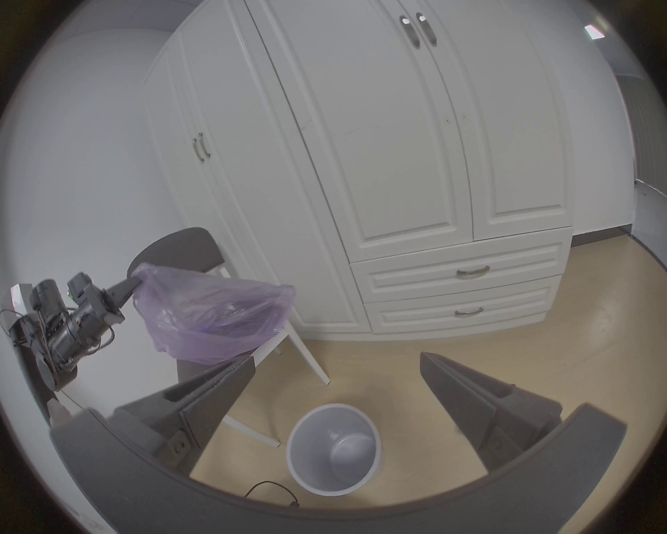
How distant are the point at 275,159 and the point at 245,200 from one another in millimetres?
198

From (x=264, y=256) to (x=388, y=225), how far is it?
1.636ft

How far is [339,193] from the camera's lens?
0.498 meters

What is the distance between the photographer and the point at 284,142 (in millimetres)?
454

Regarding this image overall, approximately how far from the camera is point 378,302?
26.43 inches

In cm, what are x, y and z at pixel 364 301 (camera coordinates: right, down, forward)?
(12.0, 13.2, 69.0)

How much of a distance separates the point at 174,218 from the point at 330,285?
944mm

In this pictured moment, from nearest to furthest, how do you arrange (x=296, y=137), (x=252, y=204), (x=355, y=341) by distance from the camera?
(x=296, y=137) → (x=252, y=204) → (x=355, y=341)

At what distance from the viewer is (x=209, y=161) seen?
54.6 cm

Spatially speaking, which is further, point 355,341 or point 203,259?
point 355,341

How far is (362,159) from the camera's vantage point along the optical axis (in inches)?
16.99

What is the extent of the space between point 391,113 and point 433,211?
28.0 cm

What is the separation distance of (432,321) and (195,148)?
1.172m

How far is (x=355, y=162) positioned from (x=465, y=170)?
0.292m

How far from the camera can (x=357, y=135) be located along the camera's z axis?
1.314 ft

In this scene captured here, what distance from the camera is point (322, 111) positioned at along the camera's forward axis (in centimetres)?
38.5

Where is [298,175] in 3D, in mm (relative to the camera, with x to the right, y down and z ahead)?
(-105, -277, 500)

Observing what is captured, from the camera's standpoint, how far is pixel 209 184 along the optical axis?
602 mm

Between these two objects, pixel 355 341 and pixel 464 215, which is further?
pixel 355 341

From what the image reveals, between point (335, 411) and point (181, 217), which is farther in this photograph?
point (181, 217)

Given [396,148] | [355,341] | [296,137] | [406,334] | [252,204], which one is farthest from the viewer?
[355,341]

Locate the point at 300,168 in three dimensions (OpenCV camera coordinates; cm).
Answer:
(-9.7, -29.2, 48.8)

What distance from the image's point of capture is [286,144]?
457mm
